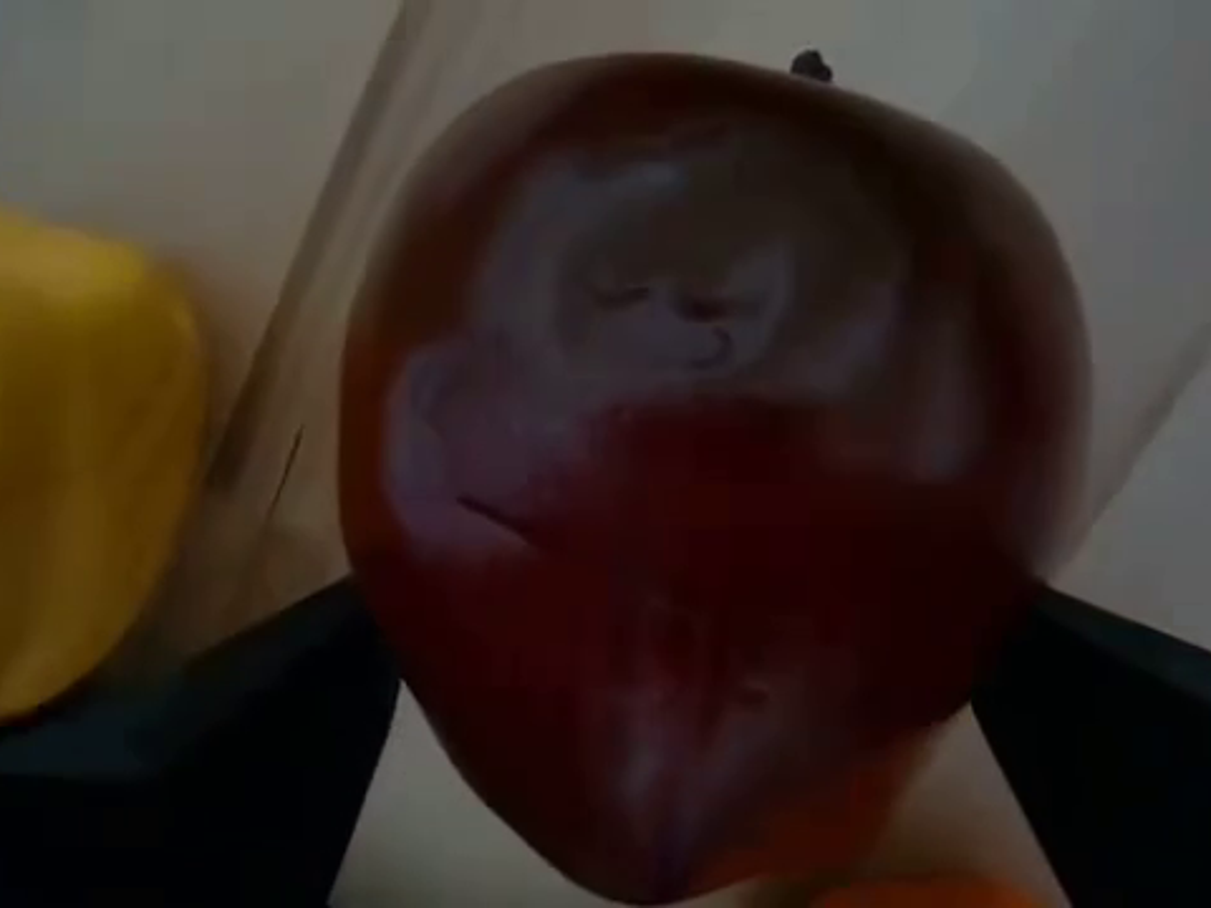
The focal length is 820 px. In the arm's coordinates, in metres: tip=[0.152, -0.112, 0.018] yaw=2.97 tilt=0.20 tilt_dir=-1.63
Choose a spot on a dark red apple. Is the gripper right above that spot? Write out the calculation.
Dark red apple: pixel (710, 480)
Spot straight below the gripper: (689, 604)
Offset right in the picture ≈ -0.001 m
Offset up in the picture ≈ 0.024 m
Picture right, in the arm's axes = (cos(yaw), sin(yaw)) = (cos(2.97), sin(2.97)) = (-0.985, 0.171)
Picture up, in the arm's axes = (-sin(yaw), cos(yaw)) = (-0.171, -0.985)
Move = offset right × picture right + offset up × picture up = -0.001 × (-0.985, 0.171) + 0.024 × (-0.171, -0.985) = (-0.003, -0.024) m
Target = tip + move = (0.152, -0.112) + (-0.003, -0.024) = (0.149, -0.136) m
Distance to move = √((-0.003)² + (-0.024)²) = 0.024 m
Lined up (within 0.02 m)? 0.024 ≥ 0.02, so no
